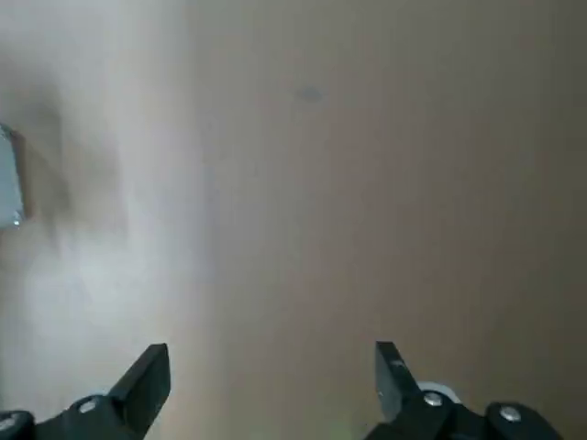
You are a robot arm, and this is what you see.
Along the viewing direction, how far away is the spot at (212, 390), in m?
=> ~0.642 m.
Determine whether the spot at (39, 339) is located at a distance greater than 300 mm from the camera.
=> Yes.
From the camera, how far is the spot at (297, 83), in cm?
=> ~54.3 cm.
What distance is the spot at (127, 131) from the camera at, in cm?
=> ~56.6 cm.
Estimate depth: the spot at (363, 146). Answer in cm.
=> ~55.5 cm.
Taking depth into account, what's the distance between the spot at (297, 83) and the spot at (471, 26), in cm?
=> ~26.9 cm.
